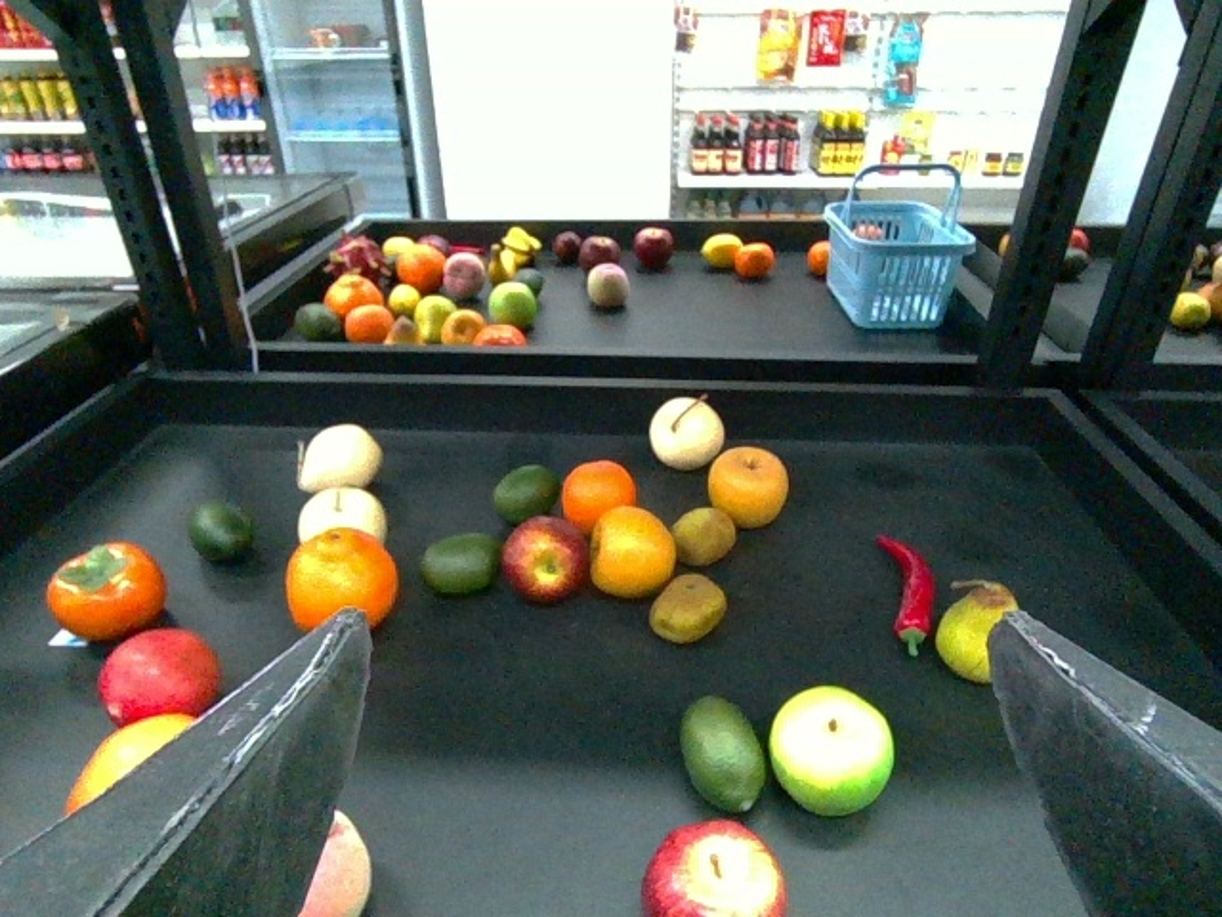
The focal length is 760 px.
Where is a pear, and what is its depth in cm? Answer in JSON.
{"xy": [976, 631], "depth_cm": 61.2}
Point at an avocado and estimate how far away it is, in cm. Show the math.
Location: (722, 751)
Edge pixels: (695, 701), (749, 808)
Size in the image = √((749 − 695)² + (808 − 701)²) = 120 px
True size ≈ 8.2 cm
Distance = focal length × true size ÷ size in the image = 760 × 8.2 ÷ 120 = 51.9 cm
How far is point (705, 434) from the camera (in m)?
0.919
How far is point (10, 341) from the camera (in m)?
0.919
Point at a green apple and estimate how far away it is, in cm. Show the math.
Location: (831, 751)
Edge pixels: (831, 686), (831, 816)
Size in the image = 816 − 686 = 130 px
True size ≈ 8.5 cm
Distance = focal length × true size ÷ size in the image = 760 × 8.5 ÷ 130 = 49.7 cm
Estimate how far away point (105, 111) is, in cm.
82.7
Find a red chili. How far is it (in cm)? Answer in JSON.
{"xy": [907, 591], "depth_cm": 69.8}
